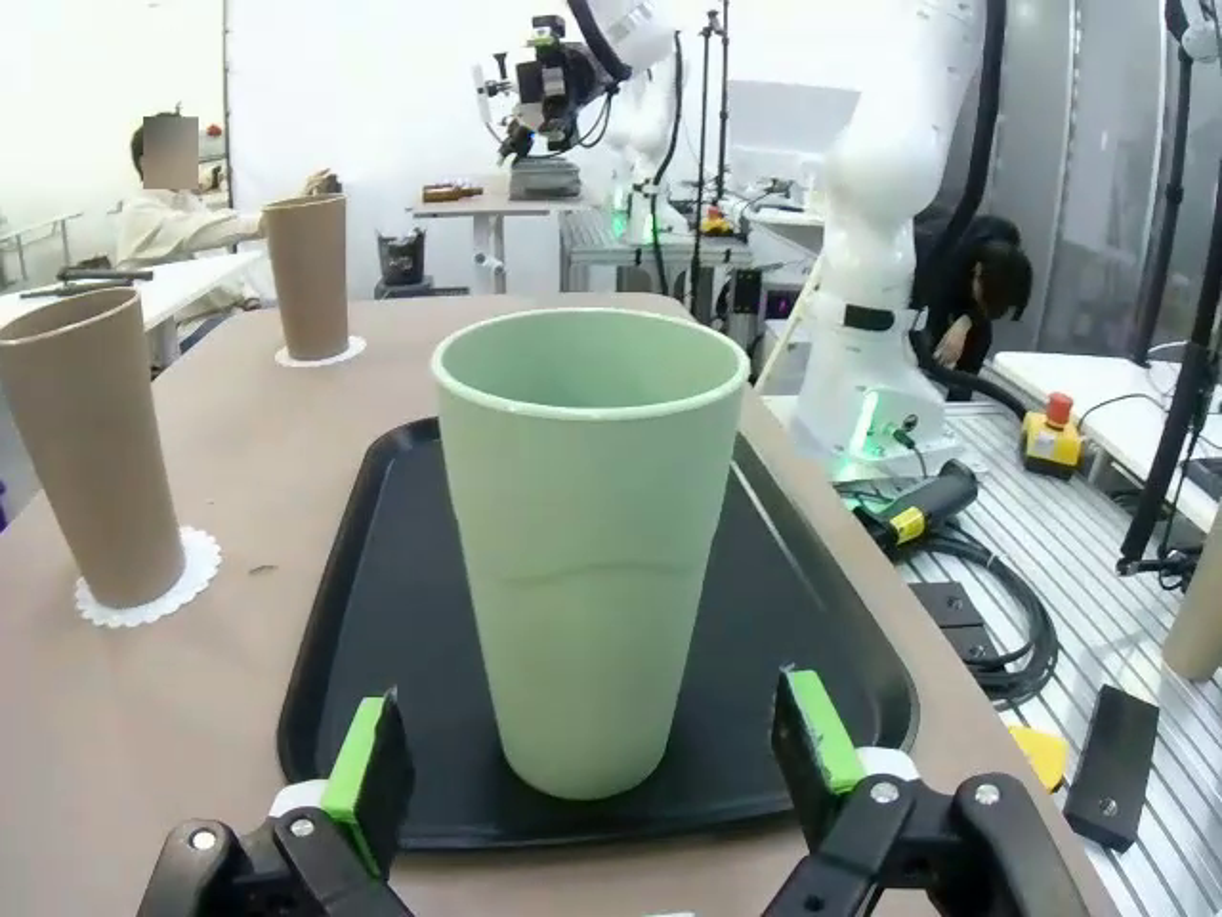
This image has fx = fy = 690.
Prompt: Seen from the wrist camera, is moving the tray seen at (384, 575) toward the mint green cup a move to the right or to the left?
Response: right

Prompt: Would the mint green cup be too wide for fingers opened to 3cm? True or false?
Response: true

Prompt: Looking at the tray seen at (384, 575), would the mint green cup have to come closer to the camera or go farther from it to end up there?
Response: farther

